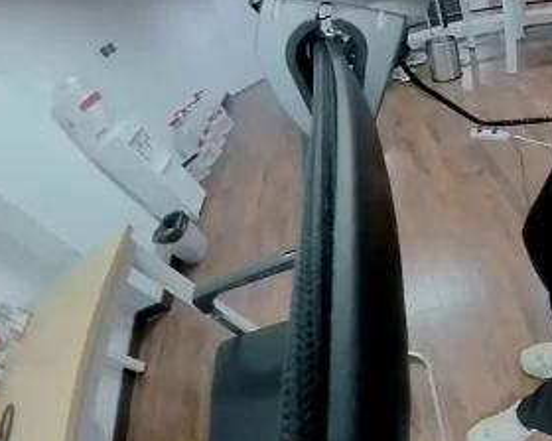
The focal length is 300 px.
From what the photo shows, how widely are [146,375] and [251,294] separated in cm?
83.2

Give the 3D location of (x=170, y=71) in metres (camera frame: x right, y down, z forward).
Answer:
(-1.202, -1.676, 3.378)

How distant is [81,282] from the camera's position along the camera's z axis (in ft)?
2.798

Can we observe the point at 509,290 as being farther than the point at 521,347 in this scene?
Yes

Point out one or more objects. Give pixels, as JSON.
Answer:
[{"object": "chair backrest", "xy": [340, 296]}]

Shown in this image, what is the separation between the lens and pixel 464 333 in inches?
31.62

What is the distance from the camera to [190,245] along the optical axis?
1.972 m

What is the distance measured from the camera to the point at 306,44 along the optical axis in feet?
0.656

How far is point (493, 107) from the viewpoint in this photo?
1499 millimetres

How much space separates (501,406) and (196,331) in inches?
58.86

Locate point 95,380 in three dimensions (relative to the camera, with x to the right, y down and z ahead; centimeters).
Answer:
(-44.3, 33.9, 60.5)

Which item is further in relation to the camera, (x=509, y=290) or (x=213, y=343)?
(x=213, y=343)

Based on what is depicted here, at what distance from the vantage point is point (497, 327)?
0.750 m

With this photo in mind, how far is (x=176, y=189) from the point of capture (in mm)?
2293

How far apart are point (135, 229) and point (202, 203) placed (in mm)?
706

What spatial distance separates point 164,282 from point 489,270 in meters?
1.152

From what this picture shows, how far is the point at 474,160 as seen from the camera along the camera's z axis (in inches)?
50.99

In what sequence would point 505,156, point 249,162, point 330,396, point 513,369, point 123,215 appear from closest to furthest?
point 330,396 → point 513,369 → point 505,156 → point 123,215 → point 249,162
